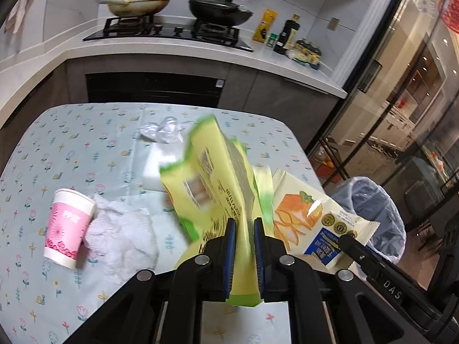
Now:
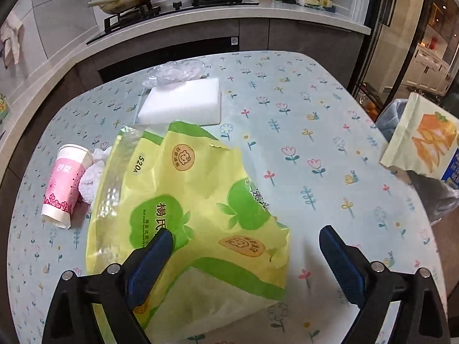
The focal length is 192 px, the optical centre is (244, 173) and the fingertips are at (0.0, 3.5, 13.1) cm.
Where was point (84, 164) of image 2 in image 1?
[91, 215]
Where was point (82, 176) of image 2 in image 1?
[89, 227]
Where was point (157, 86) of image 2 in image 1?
[159, 143]
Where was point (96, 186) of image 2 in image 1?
[107, 242]
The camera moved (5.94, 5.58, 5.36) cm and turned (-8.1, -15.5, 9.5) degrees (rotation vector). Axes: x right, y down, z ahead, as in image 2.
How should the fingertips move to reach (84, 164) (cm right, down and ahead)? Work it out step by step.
Same point in image 1: (91, 215)
Lens distortion: too large to triangulate
Depth: about 15.4 cm
Right of the camera: about -17.4 cm
Down from the camera: about -0.9 cm
Offset = (right, down, depth) - fingertips = (-17.4, -0.9, 15.4) - (0.0, 3.5, 13.1) = (-17.4, -4.4, 2.3) cm
If I closed now, would that point be between the fingertips? no
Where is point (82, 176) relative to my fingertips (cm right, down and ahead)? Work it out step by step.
Same point in image 1: (89, 227)
Lens distortion: too large to triangulate
Depth: about 15.0 cm
Right of the camera: about -17.4 cm
Down from the camera: about 0.4 cm
Offset = (right, down, depth) - fingertips = (-17.4, 0.4, 15.0) - (0.0, 3.5, 13.1) = (-17.4, -3.1, 1.9) cm
If I closed now, would that point be between the fingertips? no
